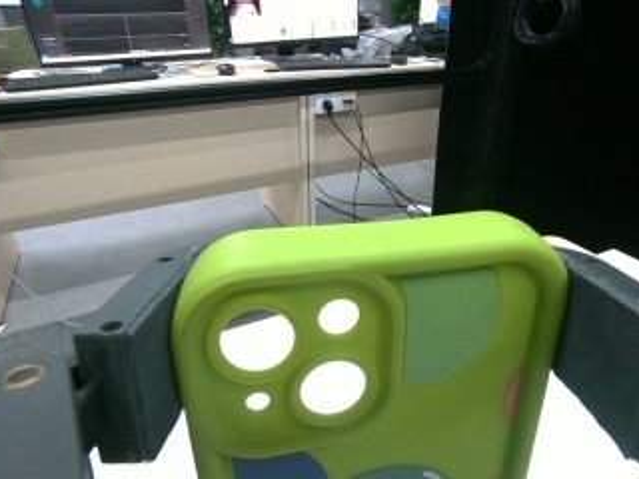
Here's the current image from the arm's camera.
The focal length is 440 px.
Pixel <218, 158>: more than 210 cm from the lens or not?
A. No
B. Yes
A.
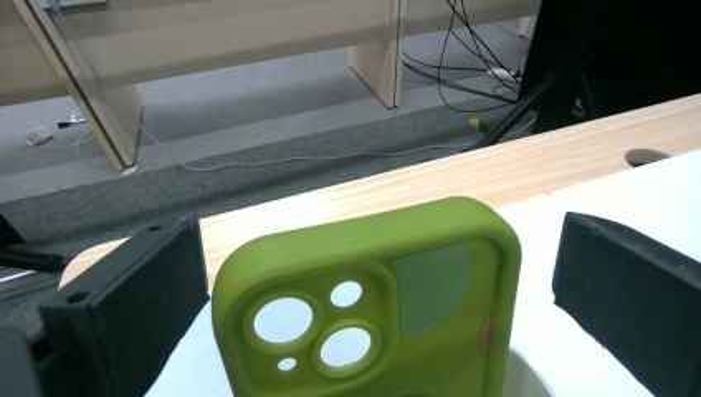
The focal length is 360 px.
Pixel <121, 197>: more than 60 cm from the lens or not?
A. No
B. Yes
B.
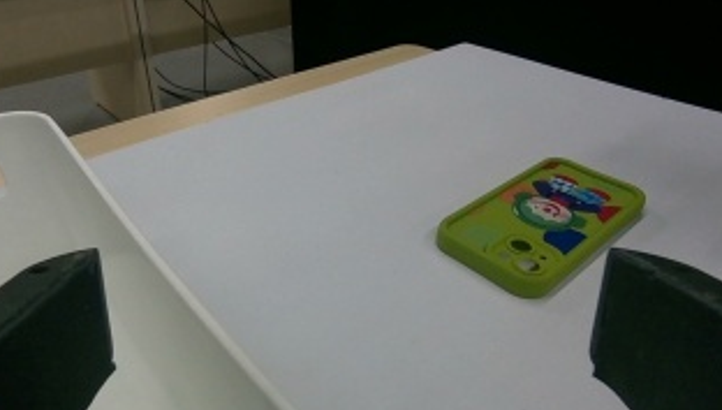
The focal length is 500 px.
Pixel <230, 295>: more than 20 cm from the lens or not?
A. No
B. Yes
B.
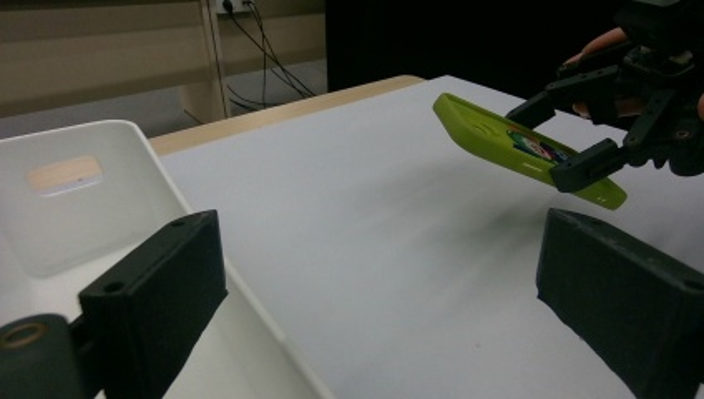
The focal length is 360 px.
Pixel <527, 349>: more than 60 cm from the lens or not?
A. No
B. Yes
A.
